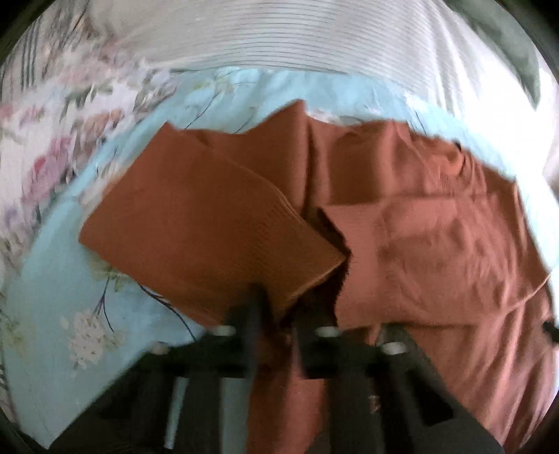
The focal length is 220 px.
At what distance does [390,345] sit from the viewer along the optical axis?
2.53 inches

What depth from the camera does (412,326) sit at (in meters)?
0.120

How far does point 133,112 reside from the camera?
234mm

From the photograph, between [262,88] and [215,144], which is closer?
[215,144]

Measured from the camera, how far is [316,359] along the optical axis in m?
0.066

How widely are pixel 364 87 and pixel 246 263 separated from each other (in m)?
0.334

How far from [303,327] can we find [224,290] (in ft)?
0.179

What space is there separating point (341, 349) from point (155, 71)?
457mm

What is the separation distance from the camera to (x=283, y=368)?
0.103 m

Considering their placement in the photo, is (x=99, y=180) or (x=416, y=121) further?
(x=416, y=121)

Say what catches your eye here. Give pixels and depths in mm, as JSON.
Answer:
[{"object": "sweater", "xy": [437, 227], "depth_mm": 153}]

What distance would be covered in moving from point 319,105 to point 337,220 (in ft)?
0.637

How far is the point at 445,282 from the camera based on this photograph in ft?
0.427

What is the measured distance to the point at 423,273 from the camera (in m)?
0.133

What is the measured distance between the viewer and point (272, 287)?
111 mm

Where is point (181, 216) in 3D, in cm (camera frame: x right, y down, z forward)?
(-6.6, -1.2, 14.2)

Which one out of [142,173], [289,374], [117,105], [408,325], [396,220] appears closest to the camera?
[289,374]

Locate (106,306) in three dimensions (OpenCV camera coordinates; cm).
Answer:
(-12.7, 5.4, 11.8)
